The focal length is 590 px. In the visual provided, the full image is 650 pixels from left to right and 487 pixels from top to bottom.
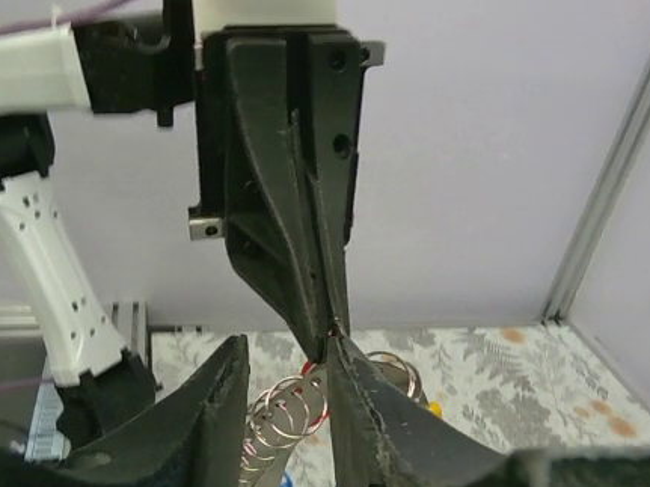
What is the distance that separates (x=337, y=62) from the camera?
23.6 centimetres

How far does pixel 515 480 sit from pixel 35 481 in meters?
0.028

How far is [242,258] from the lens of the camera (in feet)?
0.862

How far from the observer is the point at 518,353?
0.941 meters

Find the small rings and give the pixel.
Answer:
(311, 410)

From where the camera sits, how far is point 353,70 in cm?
23.5

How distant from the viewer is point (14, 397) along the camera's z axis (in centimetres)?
69.6

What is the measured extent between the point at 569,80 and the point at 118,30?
2.358 ft

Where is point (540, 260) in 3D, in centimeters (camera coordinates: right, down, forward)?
(37.1, 3.0, 103.9)

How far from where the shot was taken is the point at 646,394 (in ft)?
2.926

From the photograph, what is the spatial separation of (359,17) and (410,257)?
0.384m

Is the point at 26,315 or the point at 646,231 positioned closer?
the point at 26,315

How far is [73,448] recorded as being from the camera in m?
0.553

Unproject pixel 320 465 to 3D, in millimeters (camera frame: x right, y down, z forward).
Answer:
(-6, 260, 681)

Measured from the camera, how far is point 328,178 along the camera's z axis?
0.230m

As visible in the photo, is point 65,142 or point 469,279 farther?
point 469,279

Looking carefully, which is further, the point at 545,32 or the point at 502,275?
the point at 502,275

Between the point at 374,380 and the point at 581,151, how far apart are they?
937 millimetres
